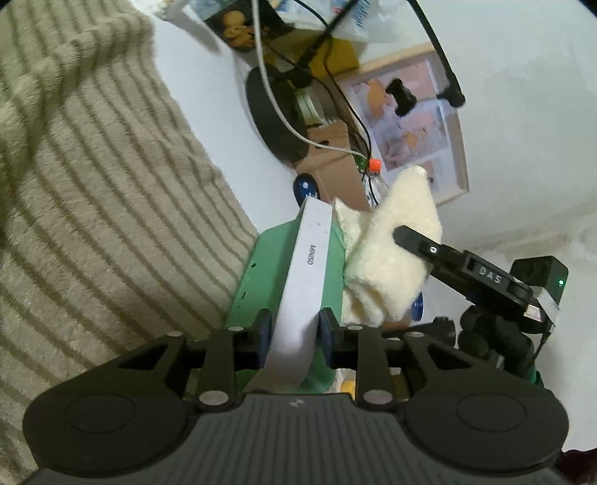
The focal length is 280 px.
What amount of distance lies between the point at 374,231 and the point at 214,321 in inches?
6.19

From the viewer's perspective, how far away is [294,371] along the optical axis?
0.131m

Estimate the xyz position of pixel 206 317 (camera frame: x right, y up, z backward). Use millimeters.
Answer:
(-65, -50, -191)

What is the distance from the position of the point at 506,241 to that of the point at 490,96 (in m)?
0.509

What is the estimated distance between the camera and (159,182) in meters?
0.172

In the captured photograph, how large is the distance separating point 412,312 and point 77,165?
0.709 metres

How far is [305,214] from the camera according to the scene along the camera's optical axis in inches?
7.92

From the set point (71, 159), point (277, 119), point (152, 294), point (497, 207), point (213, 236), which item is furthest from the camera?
point (497, 207)

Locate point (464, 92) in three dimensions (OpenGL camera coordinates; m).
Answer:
(0.369, 0.341, -0.457)

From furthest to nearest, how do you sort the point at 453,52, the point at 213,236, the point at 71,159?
1. the point at 453,52
2. the point at 213,236
3. the point at 71,159

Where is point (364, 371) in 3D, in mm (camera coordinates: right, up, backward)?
(19, -35, -72)

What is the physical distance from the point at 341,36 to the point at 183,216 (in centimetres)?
32.3

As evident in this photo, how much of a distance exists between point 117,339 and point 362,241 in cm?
20.7

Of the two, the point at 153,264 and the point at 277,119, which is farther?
the point at 277,119

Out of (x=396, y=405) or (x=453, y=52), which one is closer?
(x=396, y=405)

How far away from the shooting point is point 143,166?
0.158 m

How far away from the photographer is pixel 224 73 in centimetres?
28.8

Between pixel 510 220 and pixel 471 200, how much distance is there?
0.191 m

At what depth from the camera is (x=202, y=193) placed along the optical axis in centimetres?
21.3

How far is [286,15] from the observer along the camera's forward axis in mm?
276

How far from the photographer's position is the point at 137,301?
0.456 ft

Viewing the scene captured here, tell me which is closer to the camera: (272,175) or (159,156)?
(159,156)

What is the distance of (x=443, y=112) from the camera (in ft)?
1.557
